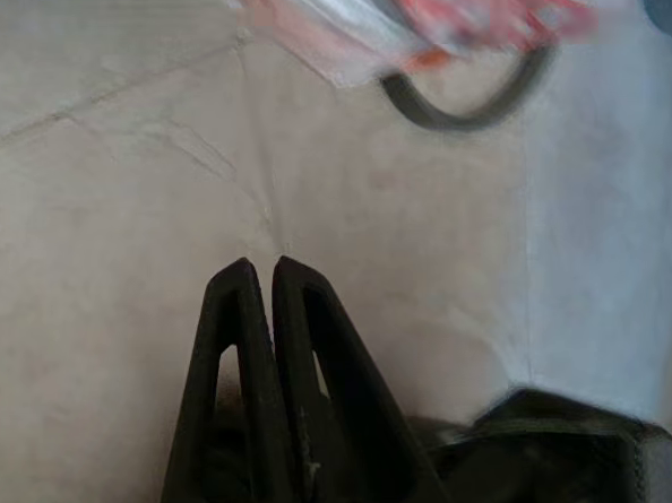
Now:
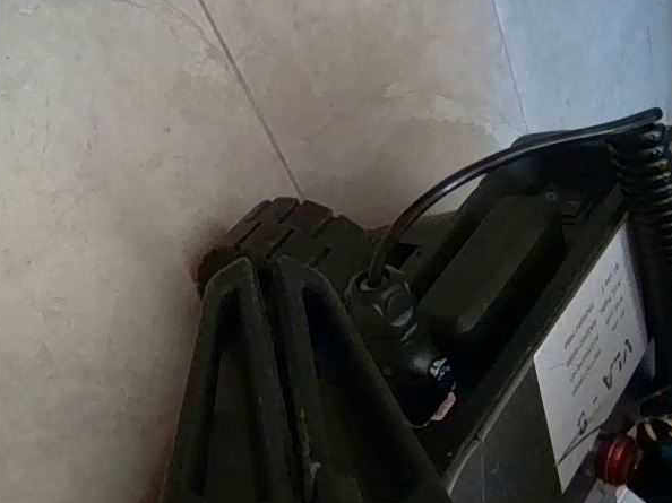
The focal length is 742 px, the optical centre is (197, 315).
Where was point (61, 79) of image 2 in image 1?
[127, 218]
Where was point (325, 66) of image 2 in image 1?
[361, 258]
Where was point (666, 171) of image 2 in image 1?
[641, 465]
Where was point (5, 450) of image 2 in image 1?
out of view
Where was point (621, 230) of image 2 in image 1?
out of view
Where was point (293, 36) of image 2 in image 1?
[340, 227]
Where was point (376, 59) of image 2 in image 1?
[408, 262]
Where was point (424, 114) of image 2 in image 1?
[439, 321]
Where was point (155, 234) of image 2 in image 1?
[167, 371]
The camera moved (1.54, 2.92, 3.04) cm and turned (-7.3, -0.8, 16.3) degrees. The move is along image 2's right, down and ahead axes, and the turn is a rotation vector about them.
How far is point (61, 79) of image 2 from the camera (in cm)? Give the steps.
In image 1: (127, 218)
Lens distortion: small
Corrected for the turn = (127, 218) rotated by (7.3, 0.8, -16.3) degrees = (97, 144)
Parallax in y = 144 - 79 = 65 px
Pixels from centre = 144 - 315 = -171 px
Depth = (focal length * move down - pixels from centre * move ahead) / parallax = (742 * 2.92 - (-171) * 3.04) / 65 = (2166.64 - (-519.84)) / 65 = 2686.48 / 65 = 41.3 cm
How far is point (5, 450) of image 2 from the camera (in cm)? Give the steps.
In image 1: out of view, so can't triangulate
Depth ≈ 42.6 cm
